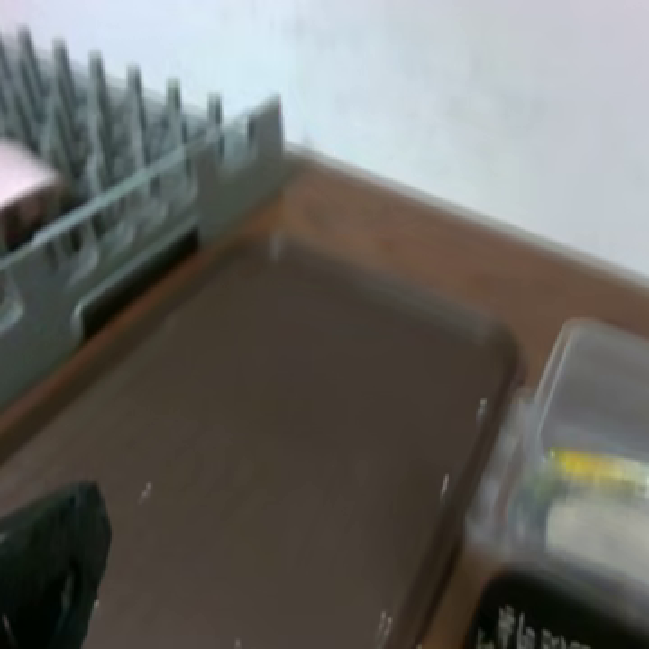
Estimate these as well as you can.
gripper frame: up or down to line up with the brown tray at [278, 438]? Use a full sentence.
For pointing at the brown tray at [278, 438], the required vertical shift in the gripper's own frame is down.
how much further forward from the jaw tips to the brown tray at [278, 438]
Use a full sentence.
The fingertips would come level with the brown tray after a forward move of 278 millimetres.
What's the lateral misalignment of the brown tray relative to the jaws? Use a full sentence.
The left-right offset of the brown tray with respect to the end effector is 81 millimetres to the left.
